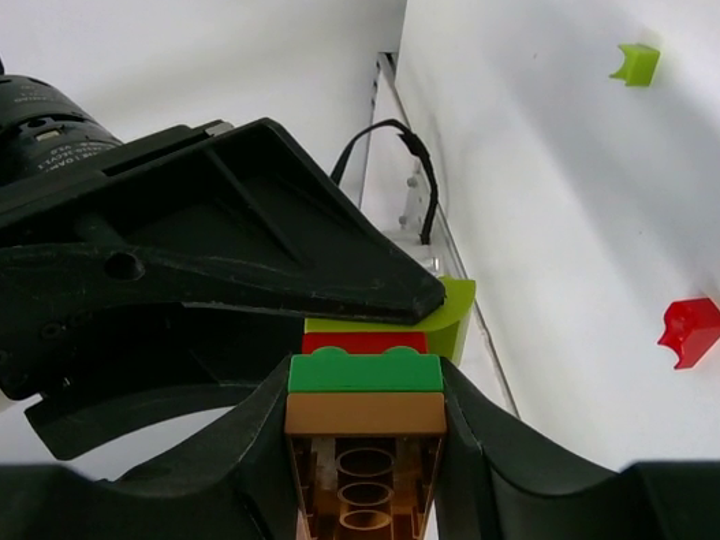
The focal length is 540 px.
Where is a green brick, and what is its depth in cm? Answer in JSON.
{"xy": [332, 369], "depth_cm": 11.4}
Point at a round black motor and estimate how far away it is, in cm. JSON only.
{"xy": [26, 130], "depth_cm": 18.8}
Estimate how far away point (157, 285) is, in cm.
13.7
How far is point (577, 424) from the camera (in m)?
0.339
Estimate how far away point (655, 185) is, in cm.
25.7
